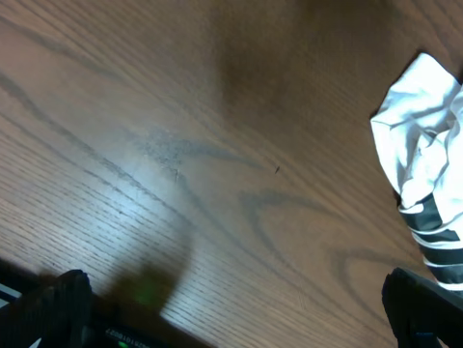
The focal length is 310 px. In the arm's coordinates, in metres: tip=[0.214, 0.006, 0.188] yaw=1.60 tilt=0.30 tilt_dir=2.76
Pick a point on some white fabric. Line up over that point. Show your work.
White fabric: at (460, 133)
Spot straight below the gripper: (210, 172)
Gap right in the image ~ 0.235 m
Gap up in the image ~ 0.038 m
Image right, in the arm's axes = (cos(yaw), sin(yaw)) = (cos(1.60), sin(1.60)) = (-0.029, 1.000)
Image up, in the arm's axes = (-sin(yaw), cos(yaw)) = (-1.000, -0.029)
Move = gap right * image right + gap up * image up = 0.235 * (-0.029, 1.000) + 0.038 * (-1.000, -0.029) = (-0.045, 0.234) m
Target = tip + move = (0.214, 0.006) + (-0.045, 0.234) = (0.169, 0.240) m
Length of the move = sqrt((-0.045)**2 + 0.234**2) = 0.238 m
Already lined up (within 0.02 m)? 0.238 >= 0.02, so no
